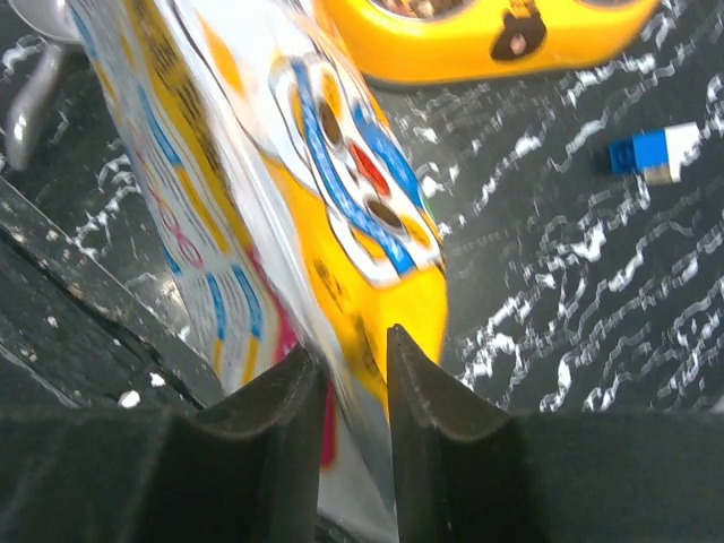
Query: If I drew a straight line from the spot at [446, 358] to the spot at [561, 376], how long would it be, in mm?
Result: 133
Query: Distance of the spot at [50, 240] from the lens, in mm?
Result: 360
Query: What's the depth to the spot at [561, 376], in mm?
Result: 465
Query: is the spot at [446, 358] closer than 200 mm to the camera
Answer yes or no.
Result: No.
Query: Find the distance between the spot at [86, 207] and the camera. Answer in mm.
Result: 359
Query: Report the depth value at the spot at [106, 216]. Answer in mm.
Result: 363
